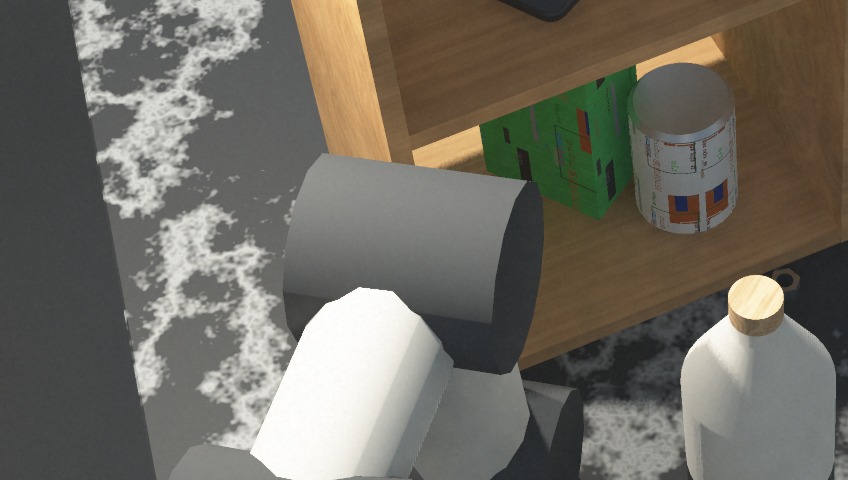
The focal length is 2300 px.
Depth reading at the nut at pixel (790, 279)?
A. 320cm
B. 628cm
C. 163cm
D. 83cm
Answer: C
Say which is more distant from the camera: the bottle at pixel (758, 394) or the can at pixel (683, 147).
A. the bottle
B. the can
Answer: B
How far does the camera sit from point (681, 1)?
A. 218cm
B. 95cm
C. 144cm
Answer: C
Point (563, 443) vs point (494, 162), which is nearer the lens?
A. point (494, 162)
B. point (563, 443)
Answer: B
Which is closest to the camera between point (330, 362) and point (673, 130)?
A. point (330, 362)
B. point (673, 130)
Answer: A
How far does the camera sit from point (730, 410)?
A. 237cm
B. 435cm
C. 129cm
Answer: C
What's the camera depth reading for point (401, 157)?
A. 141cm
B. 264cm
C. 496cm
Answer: A
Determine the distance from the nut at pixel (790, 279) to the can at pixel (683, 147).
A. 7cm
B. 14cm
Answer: B
